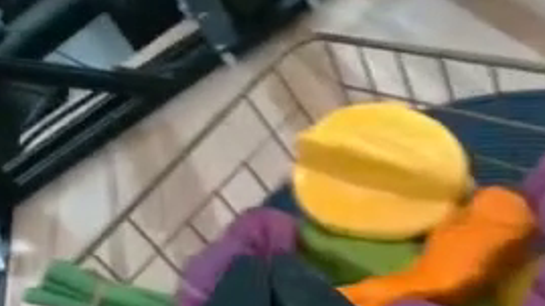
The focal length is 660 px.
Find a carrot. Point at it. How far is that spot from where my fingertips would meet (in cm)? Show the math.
Where the fingertips would meet: pixel (250, 281), depth ≈ 10.9 cm
Carrot: pixel (477, 246), depth ≈ 28.7 cm
Ahead = object depth − fingertip depth = 28.7 − 10.9 = 17.8 cm
Right of the fingertips ≈ 11.7 cm
Down from the fingertips ≈ 1.5 cm
Straight-line distance = √(ahead² + right² + down²) = √(17.8² + 11.7² + 1.5²) = 21.4 cm
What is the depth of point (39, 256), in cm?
66.7
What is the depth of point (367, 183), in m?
0.346
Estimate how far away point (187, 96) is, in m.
0.744
